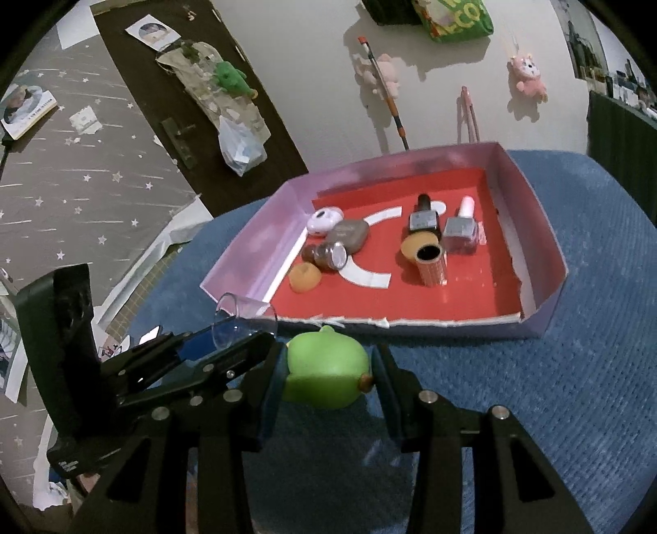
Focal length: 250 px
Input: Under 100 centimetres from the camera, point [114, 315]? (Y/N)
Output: Y.
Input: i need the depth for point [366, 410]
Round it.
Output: About 17 centimetres.
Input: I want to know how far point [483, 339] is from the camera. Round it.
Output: About 16 centimetres.
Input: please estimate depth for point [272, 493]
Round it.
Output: About 14 centimetres.
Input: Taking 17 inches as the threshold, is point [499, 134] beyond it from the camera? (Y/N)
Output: Y.
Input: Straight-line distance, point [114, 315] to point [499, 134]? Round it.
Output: About 182 centimetres.
